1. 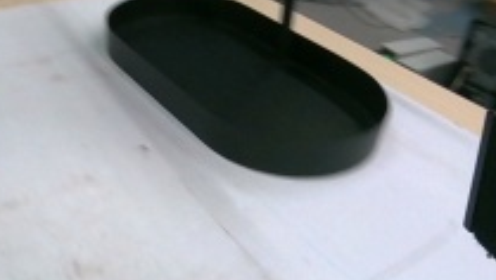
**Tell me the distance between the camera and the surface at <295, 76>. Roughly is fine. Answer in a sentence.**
In camera coordinates, the surface at <295, 76> has a depth of 48 centimetres.

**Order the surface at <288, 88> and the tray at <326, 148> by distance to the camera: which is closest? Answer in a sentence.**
Measured from the camera, the closer of the surface at <288, 88> and the tray at <326, 148> is the tray at <326, 148>.

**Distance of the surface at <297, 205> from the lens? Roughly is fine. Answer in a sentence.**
Seen from the camera, the surface at <297, 205> lies at a depth of 34 centimetres.

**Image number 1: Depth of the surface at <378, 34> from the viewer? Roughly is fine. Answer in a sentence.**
Looking through the camera, the surface at <378, 34> is about 229 centimetres away.

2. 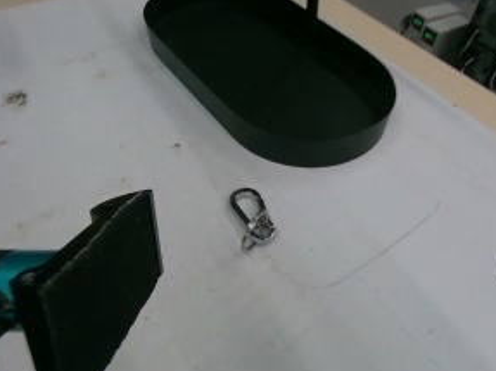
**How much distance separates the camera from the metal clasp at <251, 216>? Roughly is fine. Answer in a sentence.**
The z-distance from the camera to the metal clasp at <251, 216> is 27 centimetres.

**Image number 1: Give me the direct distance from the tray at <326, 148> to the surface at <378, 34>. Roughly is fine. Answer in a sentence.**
Between the tray at <326, 148> and the surface at <378, 34>, the distance is 205 centimetres.

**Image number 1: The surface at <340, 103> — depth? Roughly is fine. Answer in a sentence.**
In camera coordinates, the surface at <340, 103> has a depth of 45 centimetres.

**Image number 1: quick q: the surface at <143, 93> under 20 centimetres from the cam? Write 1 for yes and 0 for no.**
0

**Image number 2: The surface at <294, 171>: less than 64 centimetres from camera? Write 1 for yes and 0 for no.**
1

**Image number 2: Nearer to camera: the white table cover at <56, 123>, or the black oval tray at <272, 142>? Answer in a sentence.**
In the depth comparison of the white table cover at <56, 123> and the black oval tray at <272, 142>, the closer one is the black oval tray.

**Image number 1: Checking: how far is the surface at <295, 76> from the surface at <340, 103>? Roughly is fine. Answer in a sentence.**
The Euclidean distance from the surface at <295, 76> to the surface at <340, 103> measures 5 centimetres.

